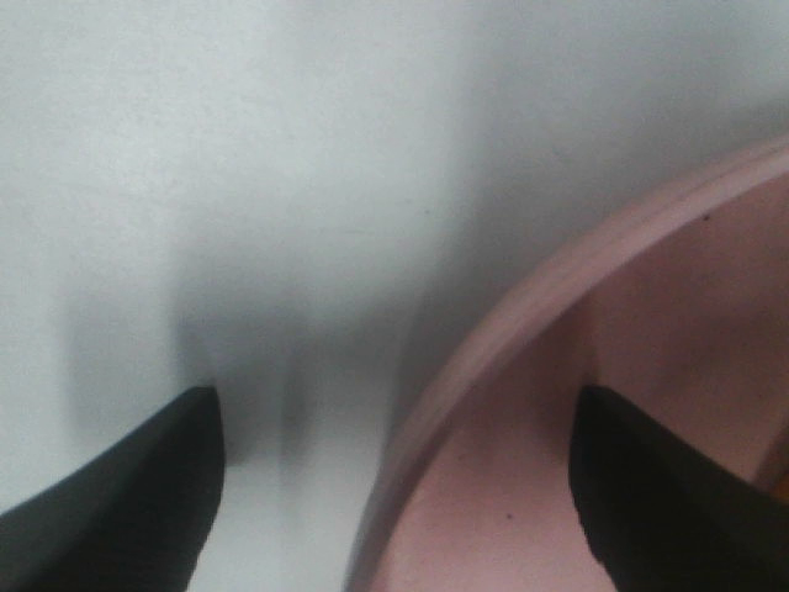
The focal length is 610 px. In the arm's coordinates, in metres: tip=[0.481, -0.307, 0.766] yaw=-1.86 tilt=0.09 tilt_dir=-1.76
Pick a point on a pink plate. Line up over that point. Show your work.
Pink plate: at (666, 296)
Going straight down, the gripper lands at: (395, 429)
Gap right in the picture ≈ 0.051 m
Gap up in the picture ≈ 0.027 m
Picture right, in the arm's axes = (cos(yaw), sin(yaw)) = (cos(-1.86), sin(-1.86)) = (-0.285, -0.958)
Picture up, in the arm's axes = (-sin(yaw), cos(yaw)) = (0.958, -0.285)
Move = gap right · picture right + gap up · picture up = 0.051 · (-0.285, -0.958) + 0.027 · (0.958, -0.285) = (0.011, -0.057) m
Goal = tip + move = (0.481, -0.307) + (0.011, -0.057) = (0.492, -0.364) m
Length of the move = √(0.011² + (-0.057)²) = 0.058 m
Lined up before moving (within 0.02 m)? 0.058 ≥ 0.02, so no
